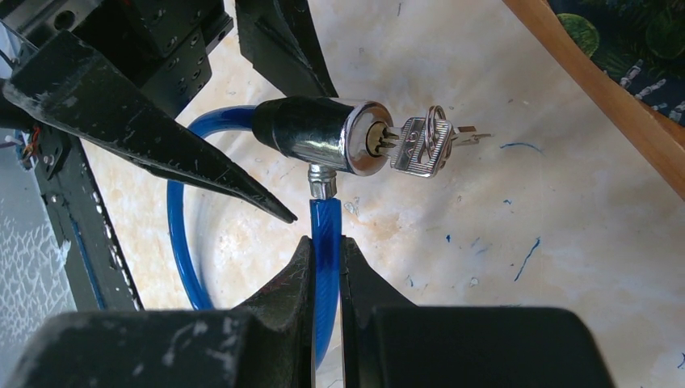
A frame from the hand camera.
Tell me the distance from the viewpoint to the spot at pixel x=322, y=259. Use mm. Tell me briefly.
Roughly 115 millimeters.
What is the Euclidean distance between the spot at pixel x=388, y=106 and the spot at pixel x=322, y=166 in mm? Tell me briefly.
Around 95 millimeters, point to point.
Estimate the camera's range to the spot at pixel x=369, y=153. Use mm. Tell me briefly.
112 millimeters from the camera.
